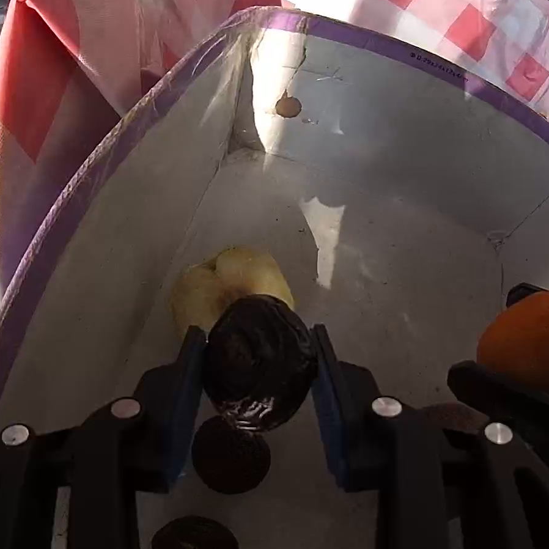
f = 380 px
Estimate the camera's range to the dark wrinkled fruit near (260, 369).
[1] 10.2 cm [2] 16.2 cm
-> [1]
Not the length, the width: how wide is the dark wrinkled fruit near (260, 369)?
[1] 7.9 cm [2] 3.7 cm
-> [2]
